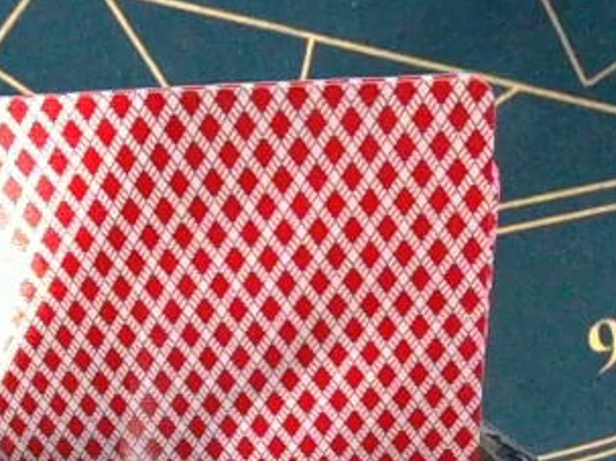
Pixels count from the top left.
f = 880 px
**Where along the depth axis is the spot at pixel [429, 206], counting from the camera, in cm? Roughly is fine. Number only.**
10

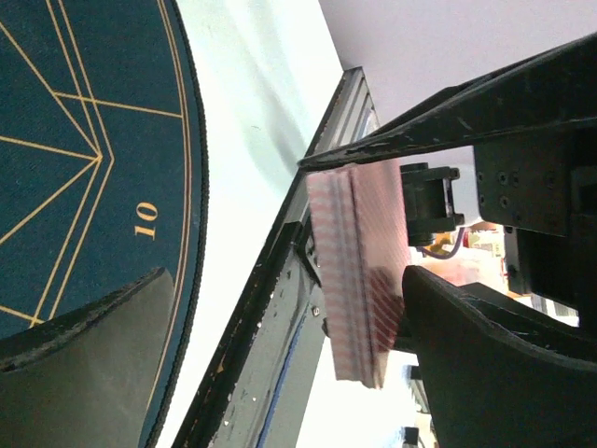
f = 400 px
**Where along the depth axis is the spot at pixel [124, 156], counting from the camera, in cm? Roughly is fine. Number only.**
24

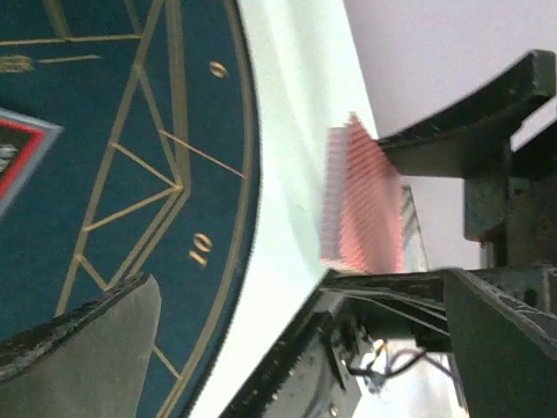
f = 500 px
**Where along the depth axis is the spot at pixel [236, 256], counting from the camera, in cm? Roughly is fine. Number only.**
39

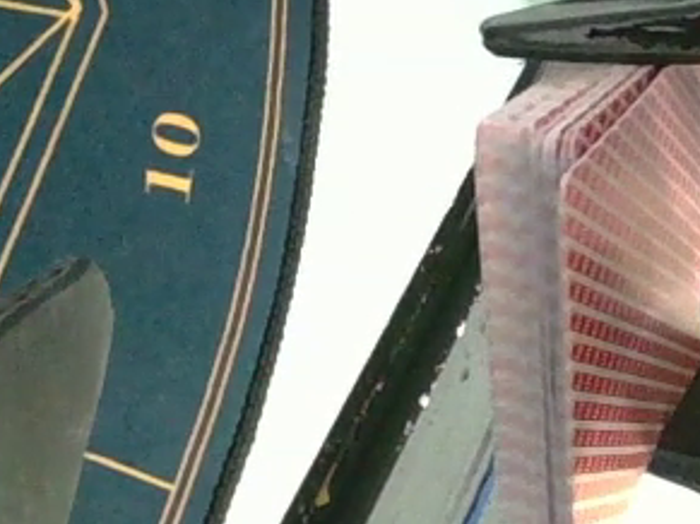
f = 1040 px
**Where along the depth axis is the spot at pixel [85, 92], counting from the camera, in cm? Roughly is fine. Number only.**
25

